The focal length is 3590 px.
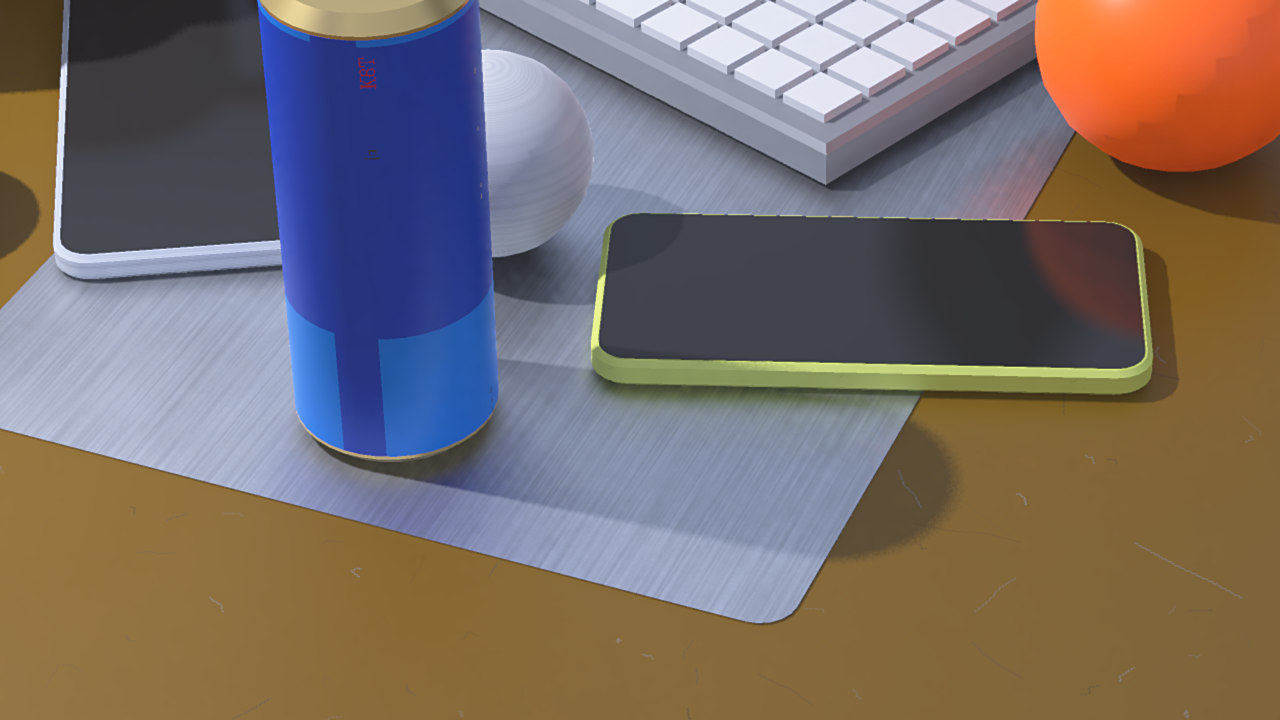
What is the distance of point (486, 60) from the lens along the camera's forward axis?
0.969 metres

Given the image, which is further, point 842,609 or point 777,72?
point 777,72

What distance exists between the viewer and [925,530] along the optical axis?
896 mm

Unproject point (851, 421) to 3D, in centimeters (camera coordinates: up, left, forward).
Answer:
(-1.6, -5.5, 93.1)

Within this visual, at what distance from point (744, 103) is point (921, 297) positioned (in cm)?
10.0

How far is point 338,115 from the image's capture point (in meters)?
0.854

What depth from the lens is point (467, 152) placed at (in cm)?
87.4

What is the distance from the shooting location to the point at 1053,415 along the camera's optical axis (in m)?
0.933

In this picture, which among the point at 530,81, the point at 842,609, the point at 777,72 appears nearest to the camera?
the point at 842,609

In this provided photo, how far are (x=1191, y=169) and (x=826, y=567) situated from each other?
0.193m

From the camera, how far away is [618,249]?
98.1cm

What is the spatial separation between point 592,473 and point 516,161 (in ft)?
0.308

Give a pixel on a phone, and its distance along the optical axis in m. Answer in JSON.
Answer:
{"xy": [872, 304], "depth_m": 0.958}

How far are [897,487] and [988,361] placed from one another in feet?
0.162

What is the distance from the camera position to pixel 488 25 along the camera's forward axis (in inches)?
43.00

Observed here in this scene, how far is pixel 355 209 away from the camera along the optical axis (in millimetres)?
869

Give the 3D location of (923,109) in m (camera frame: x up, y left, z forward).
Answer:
(0.072, -0.082, 1.036)

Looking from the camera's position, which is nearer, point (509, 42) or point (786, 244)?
point (786, 244)
